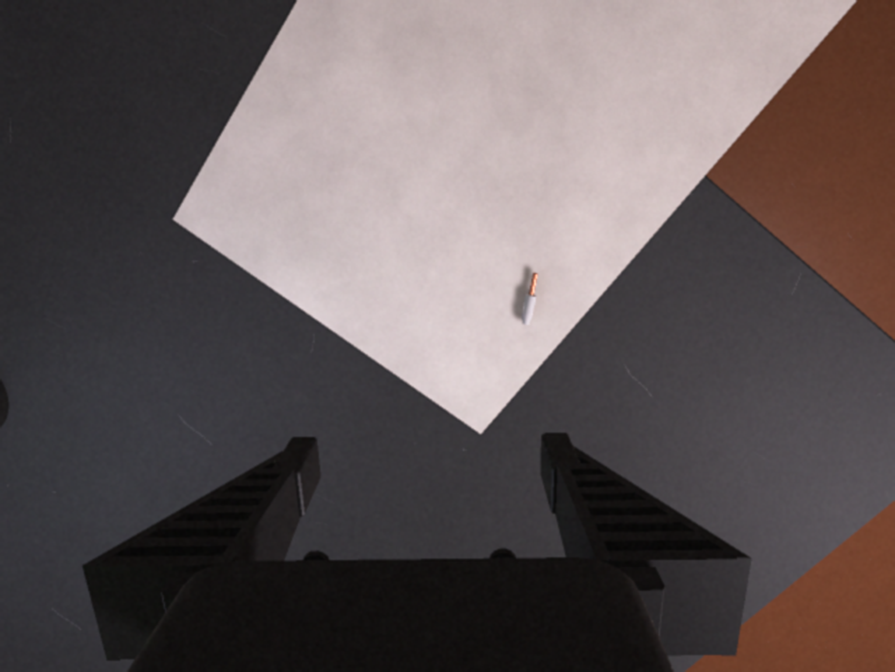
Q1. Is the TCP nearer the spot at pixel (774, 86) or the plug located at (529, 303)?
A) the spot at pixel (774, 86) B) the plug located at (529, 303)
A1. B)

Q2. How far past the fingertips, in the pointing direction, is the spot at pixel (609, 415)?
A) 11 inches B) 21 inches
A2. A)

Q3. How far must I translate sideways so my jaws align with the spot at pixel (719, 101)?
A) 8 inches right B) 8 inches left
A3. A)

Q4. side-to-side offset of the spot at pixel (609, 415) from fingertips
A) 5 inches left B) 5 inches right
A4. B)

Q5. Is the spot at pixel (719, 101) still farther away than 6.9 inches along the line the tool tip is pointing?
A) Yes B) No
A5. A)

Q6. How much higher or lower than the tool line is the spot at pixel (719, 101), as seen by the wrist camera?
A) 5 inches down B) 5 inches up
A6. B)

